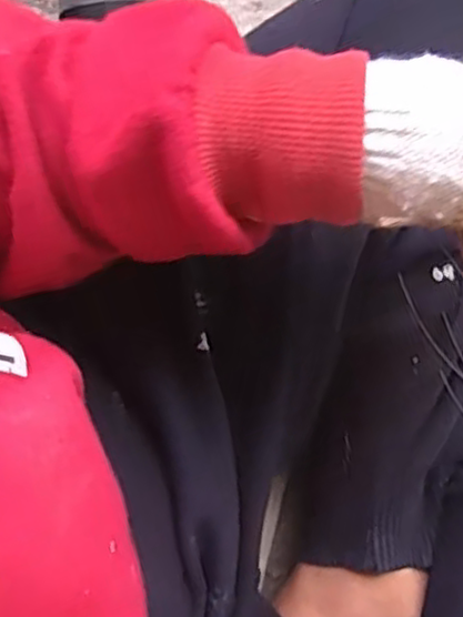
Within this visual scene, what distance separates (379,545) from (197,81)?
0.986 feet

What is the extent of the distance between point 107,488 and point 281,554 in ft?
0.930

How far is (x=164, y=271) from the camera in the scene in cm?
39.2

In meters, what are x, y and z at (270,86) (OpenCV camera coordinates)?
(0.013, -0.074, 0.244)

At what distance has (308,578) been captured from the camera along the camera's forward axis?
465mm

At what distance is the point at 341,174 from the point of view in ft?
0.783

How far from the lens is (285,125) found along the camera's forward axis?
9.35 inches

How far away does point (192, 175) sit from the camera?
0.244 metres

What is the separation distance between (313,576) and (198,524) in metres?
0.131

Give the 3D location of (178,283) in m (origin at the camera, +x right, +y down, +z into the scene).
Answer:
(-0.026, -0.014, 0.392)

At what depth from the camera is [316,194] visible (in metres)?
0.251

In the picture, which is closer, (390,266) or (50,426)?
(50,426)

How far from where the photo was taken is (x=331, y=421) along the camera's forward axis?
430 millimetres

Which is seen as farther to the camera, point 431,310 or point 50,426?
point 431,310

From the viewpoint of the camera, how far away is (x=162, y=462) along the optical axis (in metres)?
0.377

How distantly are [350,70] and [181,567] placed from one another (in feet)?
0.794

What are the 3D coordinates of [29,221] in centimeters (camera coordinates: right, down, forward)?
(-7.2, -3.3, 28.5)

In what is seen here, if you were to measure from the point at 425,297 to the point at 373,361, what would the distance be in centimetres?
4.7

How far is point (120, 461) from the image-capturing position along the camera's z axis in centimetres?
37.8
